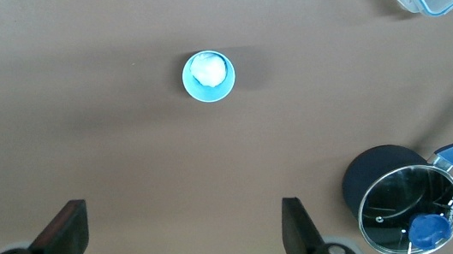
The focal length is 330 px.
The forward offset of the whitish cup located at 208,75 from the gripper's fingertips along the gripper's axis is 37.8 centimeters.
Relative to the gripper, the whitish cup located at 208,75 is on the right.
